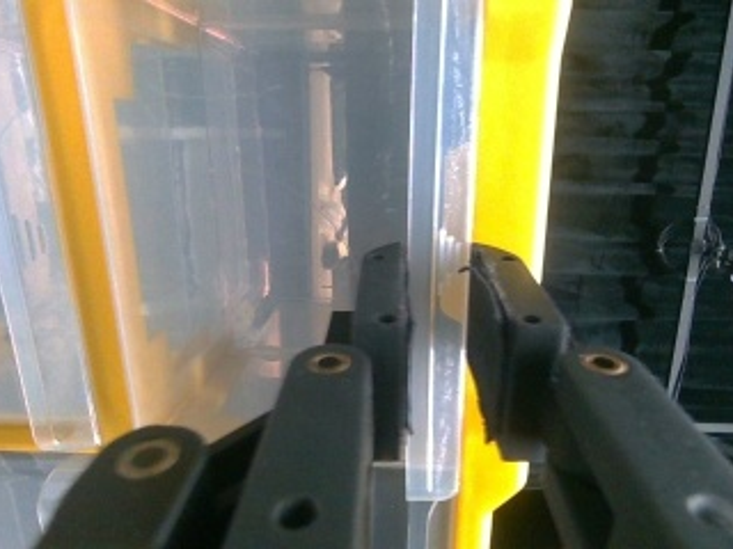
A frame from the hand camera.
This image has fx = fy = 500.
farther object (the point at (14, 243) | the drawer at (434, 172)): The point at (14, 243)
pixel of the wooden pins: No wooden pins visible
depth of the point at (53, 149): 11.6 cm
